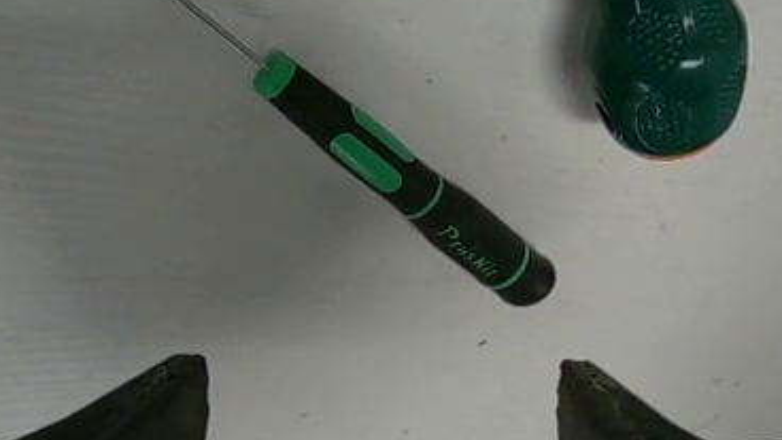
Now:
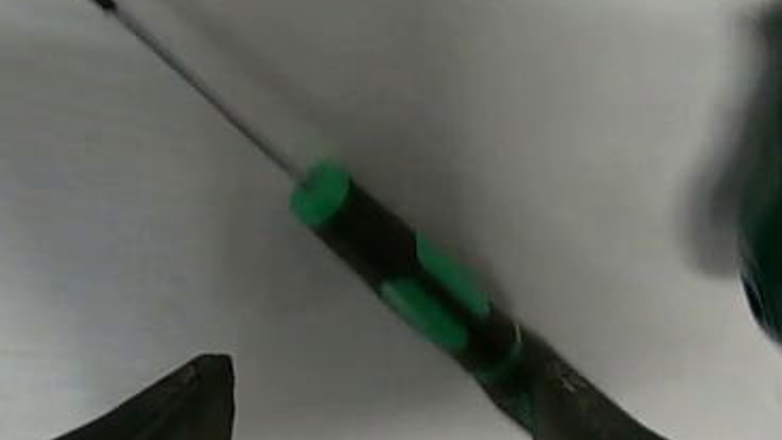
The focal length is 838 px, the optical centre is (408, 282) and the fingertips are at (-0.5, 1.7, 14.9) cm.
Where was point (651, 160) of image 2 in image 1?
[513, 27]
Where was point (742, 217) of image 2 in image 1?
[586, 57]
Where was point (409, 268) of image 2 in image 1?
[348, 128]
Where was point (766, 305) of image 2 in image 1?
[615, 121]
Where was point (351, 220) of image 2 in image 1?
[299, 93]
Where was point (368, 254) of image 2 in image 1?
[315, 119]
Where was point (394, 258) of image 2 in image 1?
[336, 121]
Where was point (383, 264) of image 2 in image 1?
[328, 127]
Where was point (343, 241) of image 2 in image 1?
[295, 110]
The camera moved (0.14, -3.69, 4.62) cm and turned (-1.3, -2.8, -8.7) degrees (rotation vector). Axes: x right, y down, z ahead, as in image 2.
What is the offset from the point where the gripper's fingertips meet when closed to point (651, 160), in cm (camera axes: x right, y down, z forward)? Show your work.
Match in image 1: (513, 27)
Lens distortion: small
Without the rotation = (513, 27) rotated by (1.3, 2.8, 8.7) degrees = (595, 26)
Parallax in y = 26 - 160 = -134 px
Pixels from centre = 26 - 282 = -256 px
Depth = (focal length × move down - pixels from centre × move ahead) / parallax = (838 × (-3.69) - (-256) × 4.62) / (-134) = (-3092.22 - (-1182.72)) / (-134) = -1909.5 / (-134) = 14.2 cm
Right of the camera = (x - centre x) × depth / focal length = (651 - 408) × 14.2 / 838 = 4.1 cm
Down from the camera = (y - centre y) × depth / focal length = (160 - 282) × 14.2 / 838 = -2.1 cm
Offset = (right, down, depth) - fingertips = (4.1, -2.1, 14.2) - (-0.5, 1.7, 14.9) = (4.6, -3.8, -0.7) cm
Would closing now pinch that exact spot? no
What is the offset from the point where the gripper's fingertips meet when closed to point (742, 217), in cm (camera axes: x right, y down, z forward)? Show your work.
Match in image 1: (586, 57)
Lens distortion: small
Without the rotation = (586, 57) rotated by (1.3, 2.8, 8.7) degrees = (665, 67)
Parallax in y = 67 - 217 = -150 px
Pixels from centre = 67 - 282 = -215 px
Depth = (focal length × move down - pixels from centre × move ahead) / parallax = (838 × (-3.69) - (-215) × 4.62) / (-150) = (-3092.22 - (-993.3)) / (-150) = -2098.92 / (-150) = 14.0 cm
Right of the camera = (x - centre x) × depth / focal length = (742 - 408) × 14.0 / 838 = 5.6 cm
Down from the camera = (y - centre y) × depth / focal length = (217 - 282) × 14.0 / 838 = -1.1 cm
Offset = (right, down, depth) - fingertips = (5.6, -1.1, 14.0) - (-0.5, 1.7, 14.9) = (6.1, -2.8, -0.9) cm
Would closing now pinch that exact spot? no
